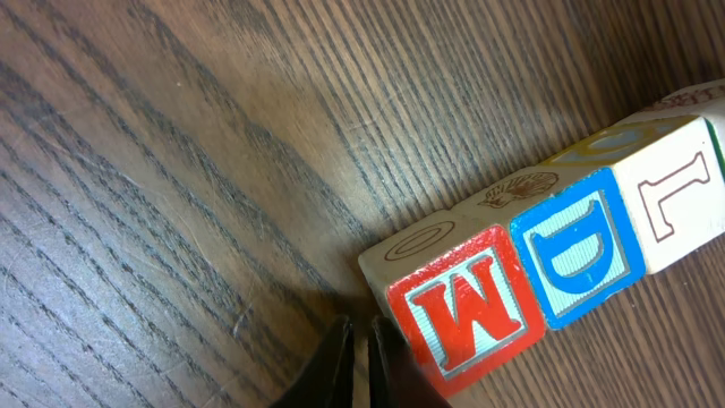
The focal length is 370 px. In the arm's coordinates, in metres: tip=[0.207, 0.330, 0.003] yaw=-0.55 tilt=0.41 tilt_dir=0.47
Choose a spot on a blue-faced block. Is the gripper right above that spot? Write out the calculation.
Blue-faced block: at (572, 232)
Going straight down, the gripper lands at: (350, 320)
Offset right in the picture ≈ 0.046 m
Offset up in the picture ≈ 0.028 m
Picture right, in the arm's axes = (cos(yaw), sin(yaw)) = (cos(-0.55), sin(-0.55)) = (0.853, -0.523)
Picture up, in the arm's axes = (-sin(yaw), cos(yaw)) = (0.523, 0.853)
Move = offset right * picture right + offset up * picture up = 0.046 * (0.853, -0.523) + 0.028 * (0.523, 0.853) = (0.054, 0.000) m
Target = tip + move = (0.207, 0.330) + (0.054, 0.000) = (0.261, 0.330) m
Distance to move = sqrt(0.054^2 + 0.000^2) = 0.054 m
Lined up (within 0.02 m)? 0.054 >= 0.02, so no
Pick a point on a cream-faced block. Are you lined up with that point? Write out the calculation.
Cream-faced block: at (658, 153)
Going straight down, the gripper lands at: (350, 320)
Offset right in the picture ≈ 0.068 m
Offset up in the picture ≈ 0.048 m
Picture right, in the arm's axes = (cos(yaw), sin(yaw)) = (cos(-0.55), sin(-0.55)) = (0.853, -0.523)
Picture up, in the arm's axes = (-sin(yaw), cos(yaw)) = (0.523, 0.853)
Move = offset right * picture right + offset up * picture up = 0.068 * (0.853, -0.523) + 0.048 * (0.523, 0.853) = (0.083, 0.005) m
Target = tip + move = (0.207, 0.330) + (0.083, 0.005) = (0.290, 0.335) m
Distance to move = sqrt(0.083^2 + 0.005^2) = 0.083 m
Lined up (within 0.02 m)? 0.083 >= 0.02, so no
